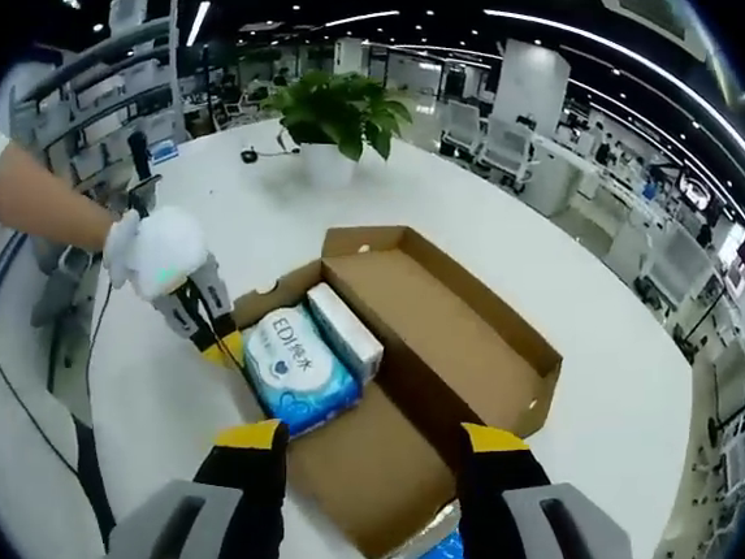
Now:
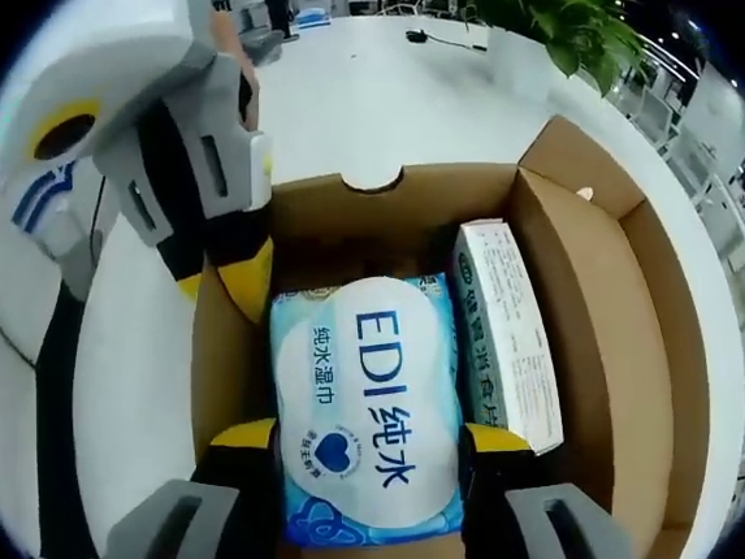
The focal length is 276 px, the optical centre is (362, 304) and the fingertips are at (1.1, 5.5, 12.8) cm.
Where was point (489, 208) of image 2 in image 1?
[316, 280]
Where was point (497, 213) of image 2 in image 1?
[320, 280]
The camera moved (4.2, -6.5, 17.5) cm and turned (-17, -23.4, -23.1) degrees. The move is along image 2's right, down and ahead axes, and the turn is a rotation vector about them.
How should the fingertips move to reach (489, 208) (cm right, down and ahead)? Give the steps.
In image 1: (316, 280)
Lens distortion: too large to triangulate
Estimated depth ~ 13.4 cm
Right of the camera ~ 7.0 cm
Down from the camera ~ -5.3 cm
Offset = (right, down, depth) - fingertips = (7.0, -5.3, 13.4) - (1.1, 5.5, 12.8) = (5.9, -10.8, 0.6) cm
If I closed now, would that point be between the fingertips? no
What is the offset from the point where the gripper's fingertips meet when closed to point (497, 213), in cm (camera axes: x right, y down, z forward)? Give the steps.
In image 1: (320, 280)
Lens distortion: too large to triangulate
Estimated depth ~ 13.8 cm
Right of the camera ~ 7.7 cm
Down from the camera ~ -5.2 cm
Offset = (right, down, depth) - fingertips = (7.7, -5.2, 13.8) - (1.1, 5.5, 12.8) = (6.6, -10.7, 1.0) cm
If I closed now, would that point be between the fingertips? no
